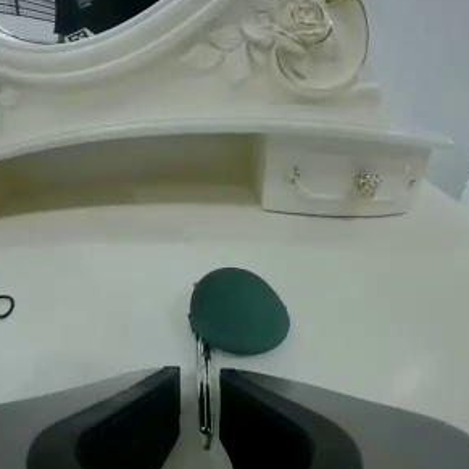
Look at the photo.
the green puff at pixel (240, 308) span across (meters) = 0.053
